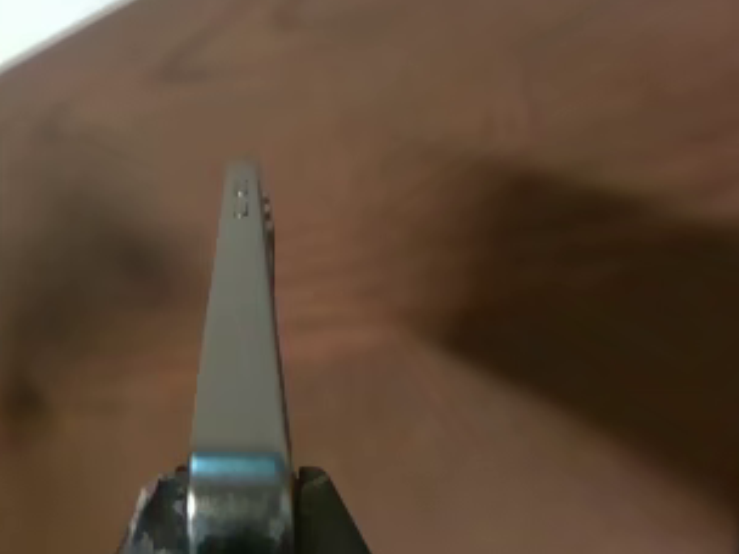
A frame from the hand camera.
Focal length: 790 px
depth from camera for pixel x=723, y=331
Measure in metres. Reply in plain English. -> From the viewpoint of this photo, pixel x=723, y=331 is 0.323 m away.
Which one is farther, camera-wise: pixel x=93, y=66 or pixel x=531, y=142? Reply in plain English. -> Ranking pixel x=93, y=66 and pixel x=531, y=142 by depth, the farther comes out as pixel x=93, y=66.
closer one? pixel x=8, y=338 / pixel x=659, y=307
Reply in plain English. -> Of pixel x=659, y=307 and pixel x=8, y=338, the one nearer the lens is pixel x=659, y=307.
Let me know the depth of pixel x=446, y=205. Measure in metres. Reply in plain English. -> The distance between the camera and pixel x=446, y=205 comes out to 0.394 m.
